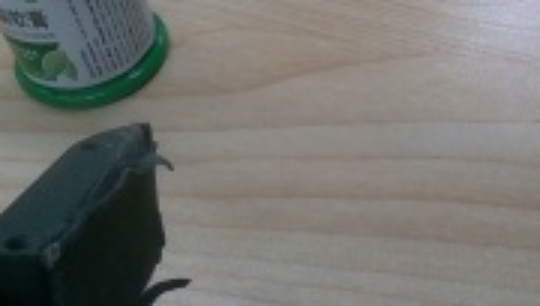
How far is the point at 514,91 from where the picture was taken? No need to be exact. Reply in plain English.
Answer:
From where the picture was taken, the point at 514,91 is about 15 centimetres away.
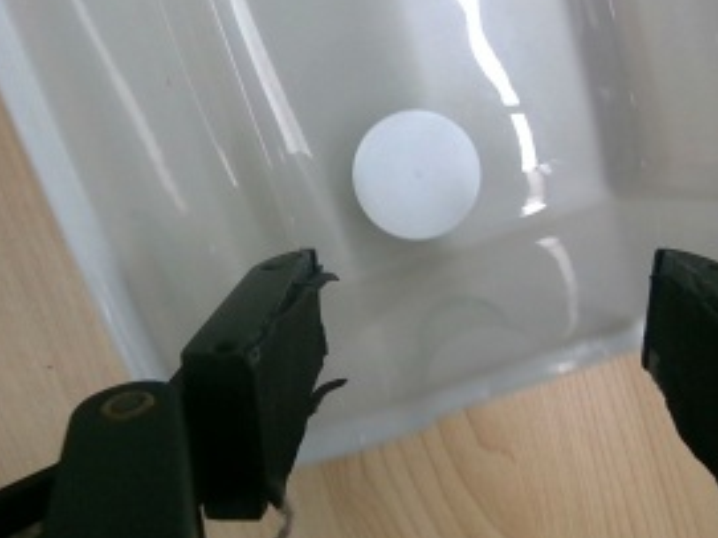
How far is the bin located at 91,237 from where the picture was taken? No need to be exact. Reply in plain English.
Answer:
From where the picture was taken, the bin located at 91,237 is about 11 centimetres away.
